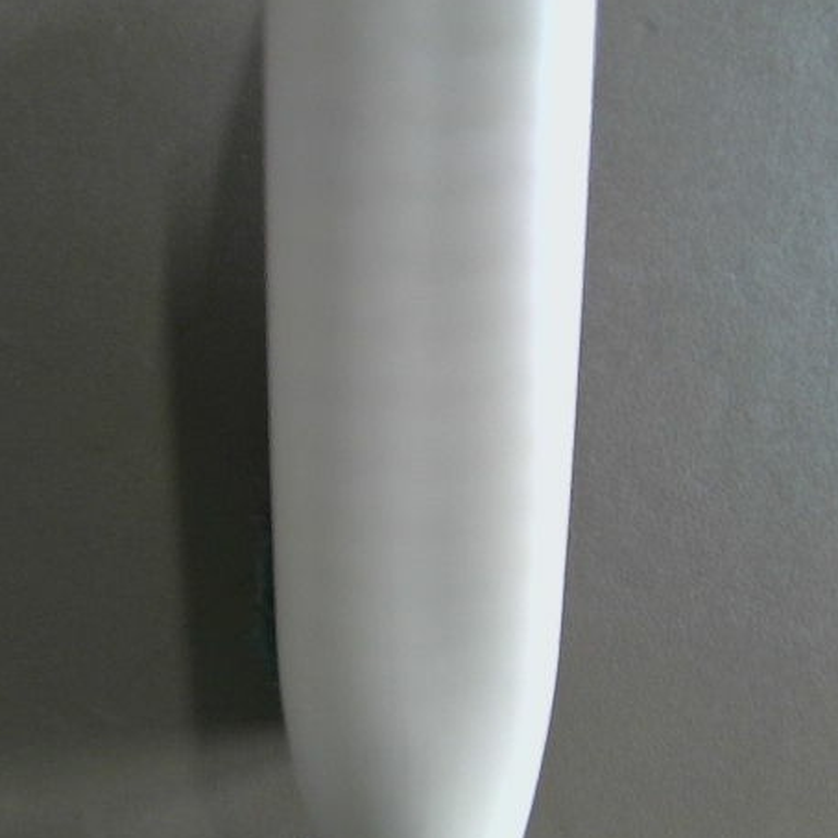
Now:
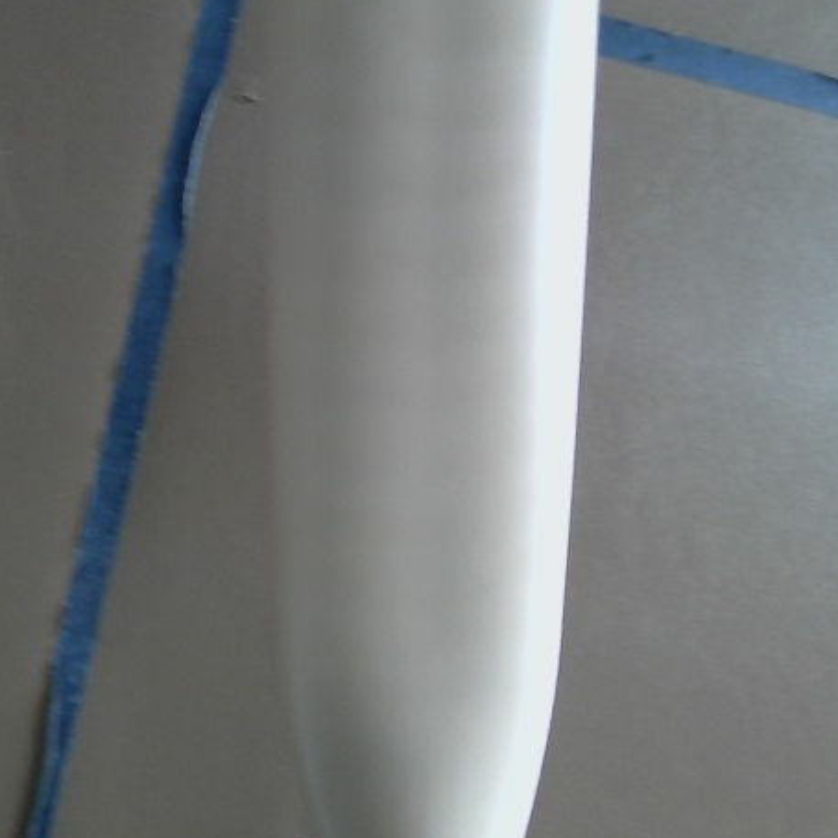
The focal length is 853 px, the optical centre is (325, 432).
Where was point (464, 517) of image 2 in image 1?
moved
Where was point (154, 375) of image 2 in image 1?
out of view
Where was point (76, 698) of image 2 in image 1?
out of view
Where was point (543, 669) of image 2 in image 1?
moved
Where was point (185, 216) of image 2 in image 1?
out of view
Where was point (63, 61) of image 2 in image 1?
out of view
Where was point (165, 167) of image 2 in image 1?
out of view
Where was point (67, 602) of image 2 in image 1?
out of view
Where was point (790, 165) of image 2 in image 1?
out of view
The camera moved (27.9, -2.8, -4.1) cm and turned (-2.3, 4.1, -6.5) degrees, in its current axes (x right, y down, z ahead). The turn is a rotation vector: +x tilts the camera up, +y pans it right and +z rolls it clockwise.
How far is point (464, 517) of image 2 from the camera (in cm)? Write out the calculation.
In image 1: it moved, so can't triangulate
Estimated depth ≈ 11.3 cm
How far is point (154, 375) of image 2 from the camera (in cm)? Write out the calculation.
In image 1: out of view, so can't triangulate
Estimated depth ≈ 22.7 cm
